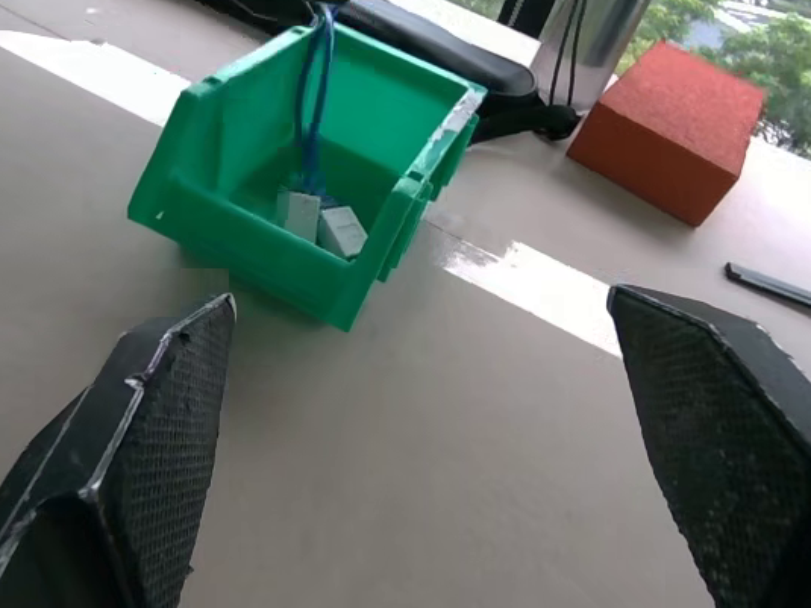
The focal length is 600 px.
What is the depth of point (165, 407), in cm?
7.3
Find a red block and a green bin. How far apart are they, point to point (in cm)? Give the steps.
Red block: at (666, 134), depth ≈ 47.1 cm
Green bin: at (220, 114), depth ≈ 28.6 cm
Offset in the image plane ≈ 30.8 cm
Depth offset = 47.1 - 28.6 = 18.5 cm
Distance = √(offset in the image plane² + depth offset²) = √(30.8² + 18.5²) = 35.9 cm
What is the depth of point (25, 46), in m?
0.420
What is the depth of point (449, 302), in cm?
33.4
